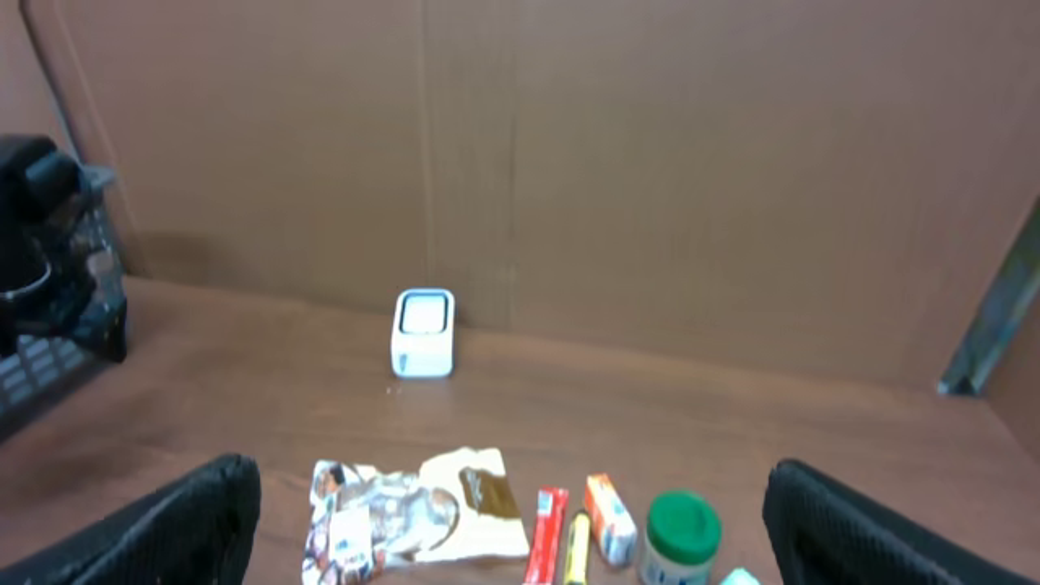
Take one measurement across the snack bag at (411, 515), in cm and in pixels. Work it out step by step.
Actual size ~ 21.9 cm
Endpoints: (311, 524), (515, 507)
Size in pixels = sqrt((515 - 311)**2 + (524 - 507)**2) = 205 px
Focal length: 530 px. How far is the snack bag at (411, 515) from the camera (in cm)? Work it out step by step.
Distance = focal length * actual size / size in pixels = 530 * 21.9 / 205 = 56.6 cm
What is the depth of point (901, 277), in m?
0.712
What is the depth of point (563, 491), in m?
0.615
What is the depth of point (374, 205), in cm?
87.0
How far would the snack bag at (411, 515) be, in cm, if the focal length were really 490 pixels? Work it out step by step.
Distance = focal length * actual size / size in pixels = 490 * 21.9 / 205 = 52.3 cm
